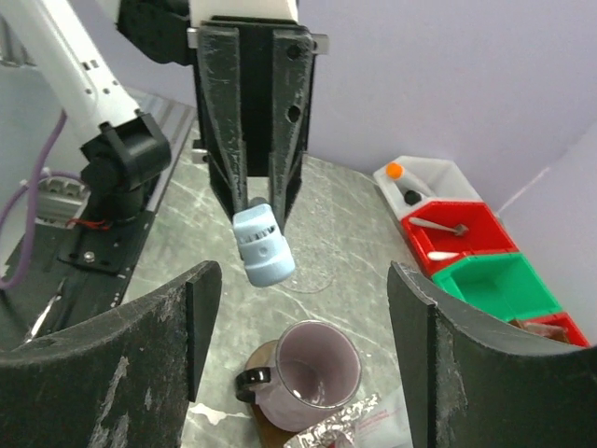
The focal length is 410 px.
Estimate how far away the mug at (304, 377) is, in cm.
40.6
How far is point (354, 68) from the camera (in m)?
0.706
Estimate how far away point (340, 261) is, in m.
0.646
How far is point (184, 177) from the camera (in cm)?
64.1
